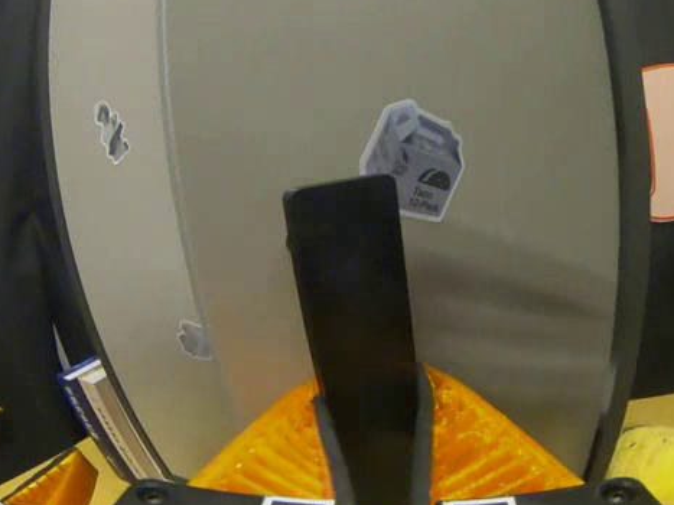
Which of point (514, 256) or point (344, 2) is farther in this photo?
point (514, 256)

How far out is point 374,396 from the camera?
0.420 feet

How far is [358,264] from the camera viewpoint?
121 mm

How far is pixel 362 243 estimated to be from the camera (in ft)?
0.40

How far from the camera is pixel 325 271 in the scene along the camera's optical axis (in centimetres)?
11.9

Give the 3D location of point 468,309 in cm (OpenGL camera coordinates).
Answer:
(4.4, -2.3, -15.4)

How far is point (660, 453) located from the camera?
1.466ft

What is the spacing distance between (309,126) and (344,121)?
0.034ft

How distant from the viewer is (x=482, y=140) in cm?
13.8

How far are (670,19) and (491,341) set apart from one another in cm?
73.8

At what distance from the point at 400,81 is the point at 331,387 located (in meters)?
0.10

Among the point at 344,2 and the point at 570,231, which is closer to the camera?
the point at 344,2

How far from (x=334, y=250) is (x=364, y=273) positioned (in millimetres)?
11

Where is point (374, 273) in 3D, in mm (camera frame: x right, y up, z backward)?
(10, -6, -123)

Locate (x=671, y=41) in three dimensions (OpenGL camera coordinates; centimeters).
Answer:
(53.4, 36.2, -51.9)

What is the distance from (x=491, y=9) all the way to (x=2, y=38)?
2.085 ft

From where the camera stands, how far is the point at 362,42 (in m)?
0.12

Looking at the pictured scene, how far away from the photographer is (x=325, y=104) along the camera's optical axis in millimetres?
128

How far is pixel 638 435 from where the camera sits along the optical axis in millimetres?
504

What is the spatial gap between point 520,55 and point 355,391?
13.1 centimetres
